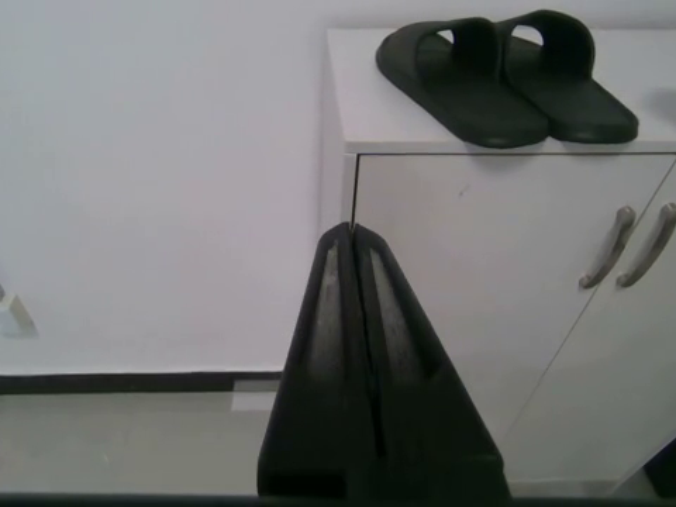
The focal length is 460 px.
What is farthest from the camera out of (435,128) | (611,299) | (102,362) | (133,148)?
(102,362)

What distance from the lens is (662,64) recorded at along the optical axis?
1.446 ft

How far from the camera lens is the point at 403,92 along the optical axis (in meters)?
0.34

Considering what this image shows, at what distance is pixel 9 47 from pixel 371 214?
436 millimetres

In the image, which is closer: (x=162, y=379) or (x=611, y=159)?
(x=611, y=159)

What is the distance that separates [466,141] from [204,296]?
0.53 meters

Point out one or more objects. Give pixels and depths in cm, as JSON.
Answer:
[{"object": "door handles", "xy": [613, 251], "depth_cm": 36.7}, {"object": "white cabinet", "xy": [483, 282], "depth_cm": 38.9}]

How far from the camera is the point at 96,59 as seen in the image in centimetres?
47.8

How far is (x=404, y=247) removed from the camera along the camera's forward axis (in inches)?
13.73

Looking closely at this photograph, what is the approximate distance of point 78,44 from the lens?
46.7 centimetres

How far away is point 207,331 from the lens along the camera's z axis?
77.0 centimetres

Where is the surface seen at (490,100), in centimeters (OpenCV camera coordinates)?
(10.3, -10.4, 31.7)

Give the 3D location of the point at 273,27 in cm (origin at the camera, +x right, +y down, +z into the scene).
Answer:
(-6.8, -23.8, 48.1)

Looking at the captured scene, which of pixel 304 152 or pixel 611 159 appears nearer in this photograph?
pixel 611 159

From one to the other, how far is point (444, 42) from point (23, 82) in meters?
0.44

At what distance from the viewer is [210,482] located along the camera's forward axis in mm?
773

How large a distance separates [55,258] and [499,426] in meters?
0.65

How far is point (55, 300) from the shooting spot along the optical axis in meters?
0.69
